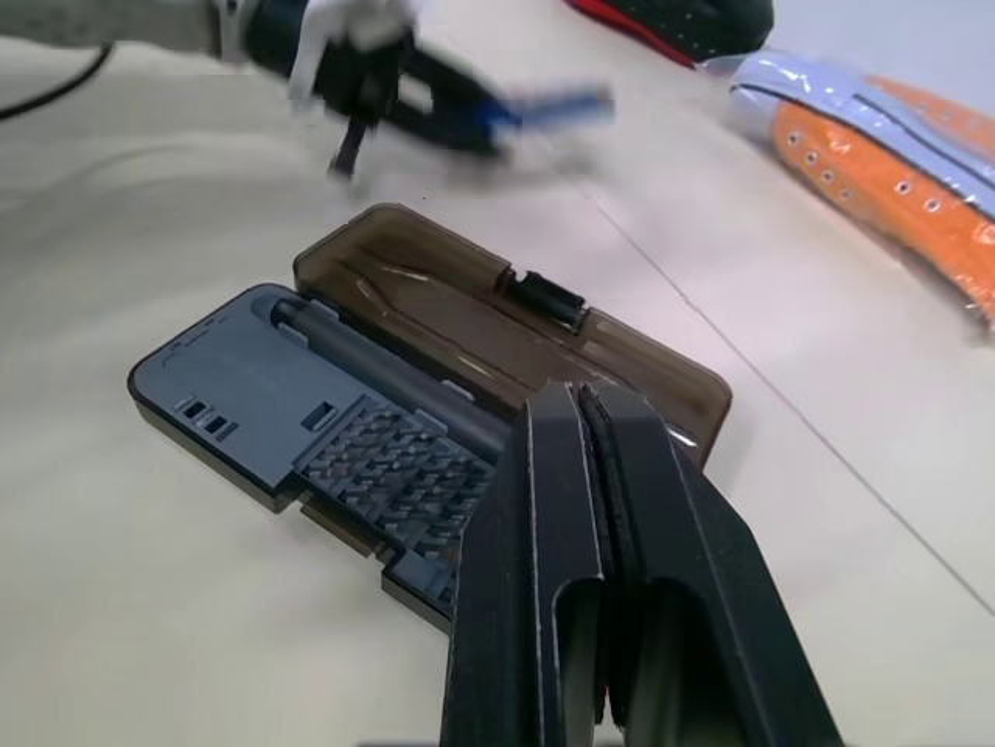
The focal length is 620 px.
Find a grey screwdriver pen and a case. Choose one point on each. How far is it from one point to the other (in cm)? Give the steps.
Grey screwdriver pen: at (409, 388), depth ≈ 24.0 cm
Case: at (361, 392), depth ≈ 23.9 cm
Difference in the image plane ≈ 1.9 cm
Depth difference = 24.0 − 23.9 = 0.1 cm
Distance = √(difference in the image plane² + depth difference²) = √(1.9² + 0.1²) = 1.9 cm
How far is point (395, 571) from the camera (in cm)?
19.1
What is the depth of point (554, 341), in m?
0.28
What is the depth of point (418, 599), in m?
0.19
